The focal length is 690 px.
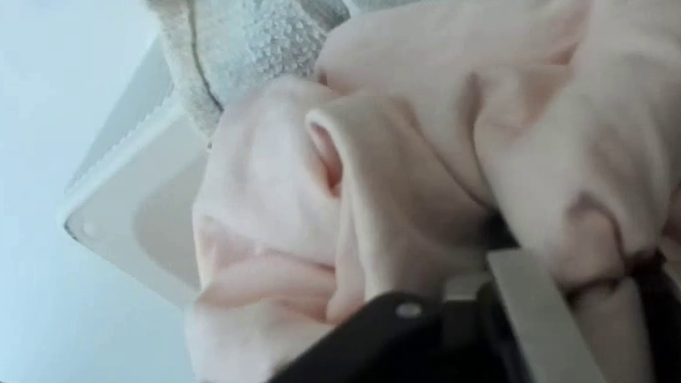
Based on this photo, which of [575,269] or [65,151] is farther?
[65,151]

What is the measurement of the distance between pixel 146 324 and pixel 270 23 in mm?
478

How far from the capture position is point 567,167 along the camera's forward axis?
0.129 metres

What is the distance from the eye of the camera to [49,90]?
506 mm

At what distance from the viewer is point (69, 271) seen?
63.3 cm

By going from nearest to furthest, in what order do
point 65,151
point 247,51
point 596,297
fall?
point 596,297 < point 247,51 < point 65,151

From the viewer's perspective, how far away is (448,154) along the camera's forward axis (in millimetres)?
151

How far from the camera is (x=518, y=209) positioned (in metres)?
0.135

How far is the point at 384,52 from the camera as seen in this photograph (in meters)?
0.192

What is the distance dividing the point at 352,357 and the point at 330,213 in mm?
56

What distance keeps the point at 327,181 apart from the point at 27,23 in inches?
15.07

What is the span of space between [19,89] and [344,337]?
462mm

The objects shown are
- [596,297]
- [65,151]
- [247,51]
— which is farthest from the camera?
[65,151]

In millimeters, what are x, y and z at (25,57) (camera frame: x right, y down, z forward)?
(-206, -90, 491)

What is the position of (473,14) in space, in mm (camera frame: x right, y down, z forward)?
(36, -48, 181)

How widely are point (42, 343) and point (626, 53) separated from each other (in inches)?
26.87

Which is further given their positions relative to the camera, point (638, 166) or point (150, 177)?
point (150, 177)

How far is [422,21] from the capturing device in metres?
0.191

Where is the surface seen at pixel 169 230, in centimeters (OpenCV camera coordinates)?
(-7.8, 1.8, 33.8)

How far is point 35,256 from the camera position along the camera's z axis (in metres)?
0.626

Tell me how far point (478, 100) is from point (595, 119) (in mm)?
29

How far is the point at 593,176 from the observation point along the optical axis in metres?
0.126

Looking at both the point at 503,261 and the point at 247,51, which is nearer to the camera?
the point at 503,261
